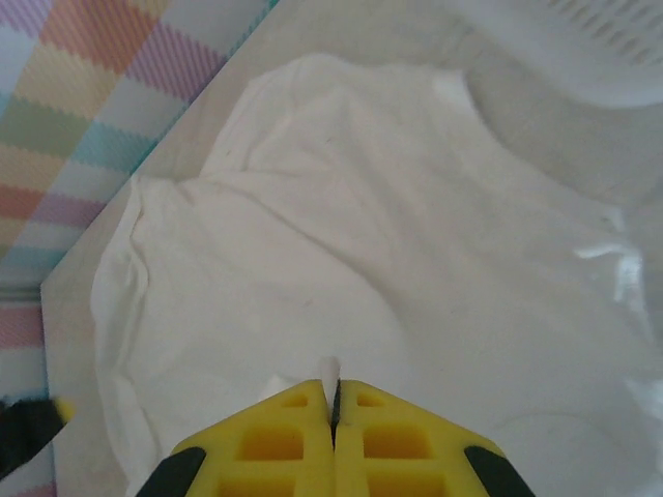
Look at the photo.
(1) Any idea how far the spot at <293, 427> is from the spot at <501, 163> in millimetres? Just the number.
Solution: 260
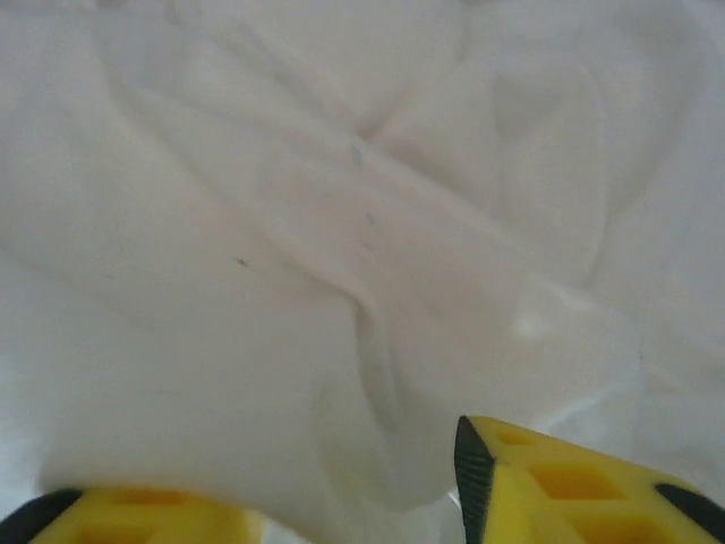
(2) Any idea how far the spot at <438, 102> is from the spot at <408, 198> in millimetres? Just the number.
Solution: 49
